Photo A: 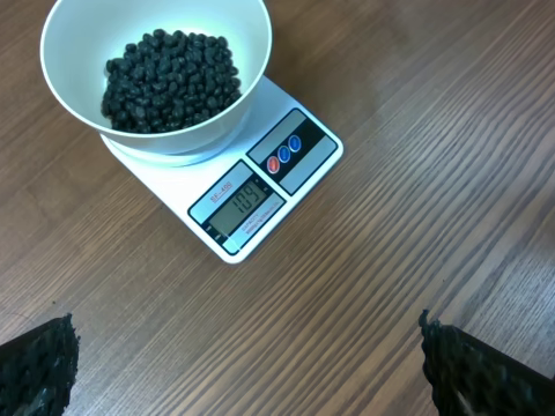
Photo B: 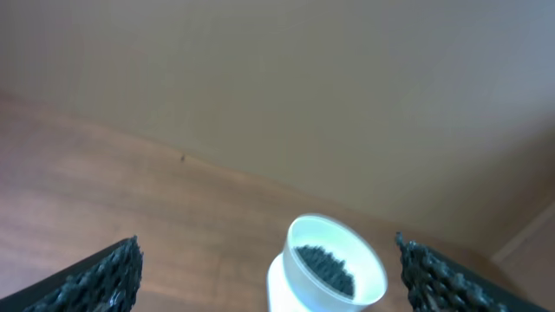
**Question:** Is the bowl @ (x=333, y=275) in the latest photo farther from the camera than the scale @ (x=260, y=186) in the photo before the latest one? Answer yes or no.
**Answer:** Yes.

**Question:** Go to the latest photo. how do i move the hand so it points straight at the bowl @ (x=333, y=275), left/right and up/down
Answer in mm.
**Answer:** Right 90 mm, down 304 mm.

